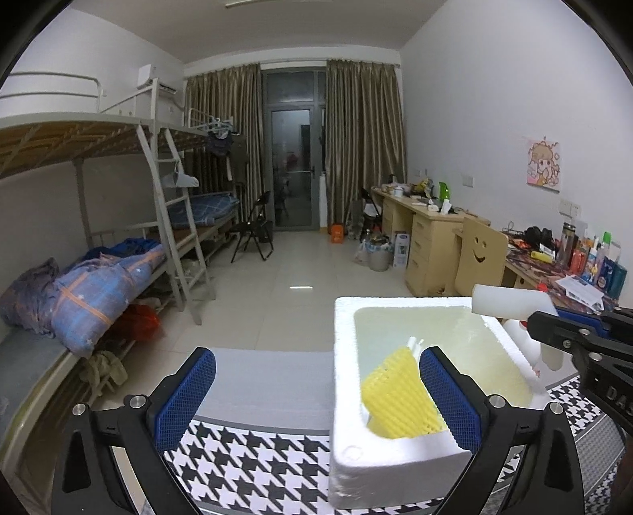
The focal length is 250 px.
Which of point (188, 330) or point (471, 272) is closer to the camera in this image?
point (471, 272)

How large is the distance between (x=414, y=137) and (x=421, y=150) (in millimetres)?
289

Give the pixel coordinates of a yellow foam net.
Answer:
(395, 402)

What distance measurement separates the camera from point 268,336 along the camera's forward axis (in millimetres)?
1558

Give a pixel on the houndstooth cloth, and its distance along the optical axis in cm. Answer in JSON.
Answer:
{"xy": [254, 450], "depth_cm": 22.3}

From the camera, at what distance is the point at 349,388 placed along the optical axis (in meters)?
0.146

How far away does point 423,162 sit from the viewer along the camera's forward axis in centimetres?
279.6

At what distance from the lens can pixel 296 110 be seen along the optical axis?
329.0 cm

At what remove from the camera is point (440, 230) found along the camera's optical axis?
158.8 cm

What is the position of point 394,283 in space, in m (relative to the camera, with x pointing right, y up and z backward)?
(0.732, -0.240, -2.230)

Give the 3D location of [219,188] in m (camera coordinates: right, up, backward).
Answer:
(-1.458, 1.060, -3.448)

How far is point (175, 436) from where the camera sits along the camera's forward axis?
60 millimetres

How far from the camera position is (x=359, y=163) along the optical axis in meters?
3.404

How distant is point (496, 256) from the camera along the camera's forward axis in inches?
34.19

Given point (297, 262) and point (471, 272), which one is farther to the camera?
point (297, 262)

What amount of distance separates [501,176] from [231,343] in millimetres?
2268

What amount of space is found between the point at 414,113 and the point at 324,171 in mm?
1598

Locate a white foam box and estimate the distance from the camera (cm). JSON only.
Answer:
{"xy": [343, 358], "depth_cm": 17.3}

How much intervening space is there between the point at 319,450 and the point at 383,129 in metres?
3.811
